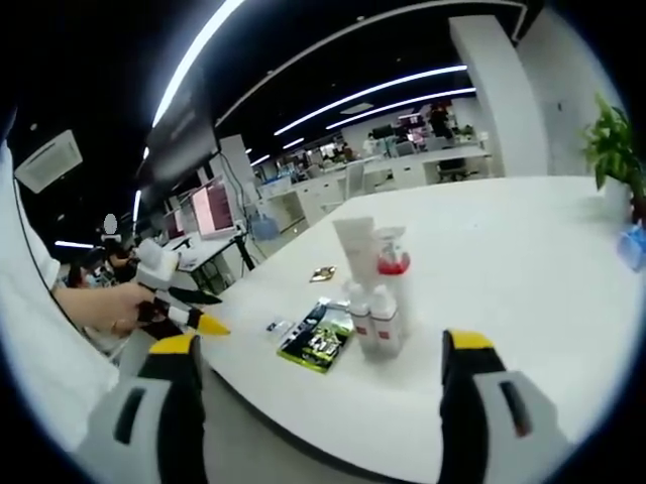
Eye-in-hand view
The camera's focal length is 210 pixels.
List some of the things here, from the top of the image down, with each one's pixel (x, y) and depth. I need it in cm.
- computer monitor: [383, 132], 456.2 cm
- office chair: [434, 143], 313.0 cm
- office chair: [406, 148], 370.8 cm
- office chair: [454, 169], 258.8 cm
- office chair: [355, 172], 208.4 cm
- computer monitor: [213, 213], 82.3 cm
- blue plastic object: [263, 227], 371.3 cm
- computer monitor: [175, 229], 141.3 cm
- white squeeze tube: [355, 237], 27.5 cm
- small gold packet: [325, 273], 55.5 cm
- small white bottle: [383, 305], 23.0 cm
- small white bottle: [358, 308], 24.7 cm

